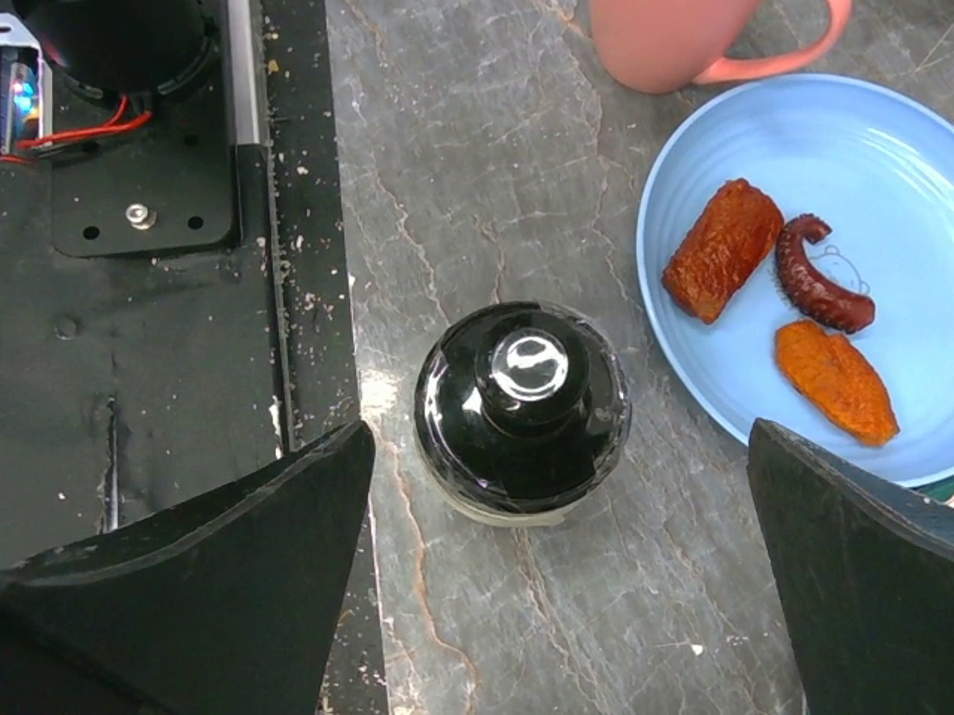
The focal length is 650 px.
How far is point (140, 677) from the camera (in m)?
0.069
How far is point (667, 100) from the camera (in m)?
0.329
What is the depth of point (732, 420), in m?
0.267
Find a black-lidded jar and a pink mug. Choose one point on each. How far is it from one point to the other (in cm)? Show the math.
Black-lidded jar: at (522, 395), depth ≈ 13.4 cm
Pink mug: at (662, 37), depth ≈ 28.3 cm
Offset in the image plane ≈ 15.9 cm
Depth offset = 28.3 − 13.4 = 14.9 cm
Total distance = √(offset in the image plane² + depth offset²) = √(15.9² + 14.9²) = 21.8 cm
